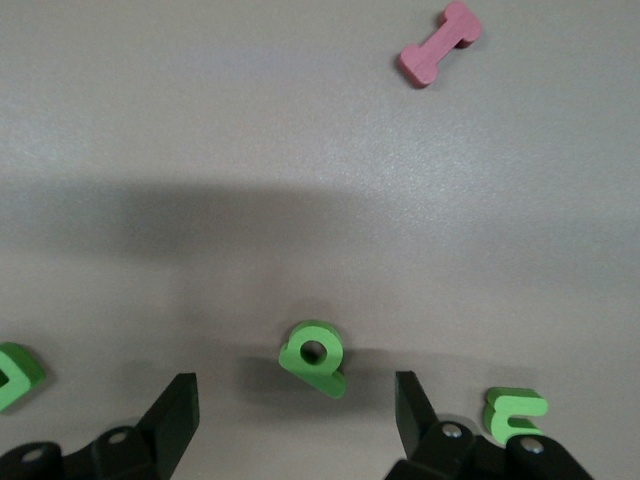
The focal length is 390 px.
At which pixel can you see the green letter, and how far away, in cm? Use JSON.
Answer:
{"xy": [315, 355], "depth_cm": 17.1}

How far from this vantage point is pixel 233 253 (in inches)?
6.43

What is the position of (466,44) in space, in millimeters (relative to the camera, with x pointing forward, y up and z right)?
(153, 79, 58)

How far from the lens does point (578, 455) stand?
0.178m

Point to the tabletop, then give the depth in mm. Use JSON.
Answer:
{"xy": [300, 149], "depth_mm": 160}

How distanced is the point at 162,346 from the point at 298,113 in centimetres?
11.5

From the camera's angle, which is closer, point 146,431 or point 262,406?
point 146,431

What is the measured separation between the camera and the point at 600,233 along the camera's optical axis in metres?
0.167

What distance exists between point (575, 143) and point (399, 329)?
109 mm

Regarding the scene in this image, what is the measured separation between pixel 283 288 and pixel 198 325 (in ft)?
0.132

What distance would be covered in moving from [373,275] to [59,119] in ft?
0.472

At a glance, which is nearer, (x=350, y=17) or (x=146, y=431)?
(x=146, y=431)

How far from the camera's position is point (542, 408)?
167mm

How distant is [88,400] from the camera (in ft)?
0.553

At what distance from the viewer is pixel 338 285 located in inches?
6.56

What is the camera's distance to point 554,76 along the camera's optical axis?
0.523 ft

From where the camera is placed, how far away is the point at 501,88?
0.159 meters

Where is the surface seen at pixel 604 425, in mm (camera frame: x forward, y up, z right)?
(177, -85, 130)
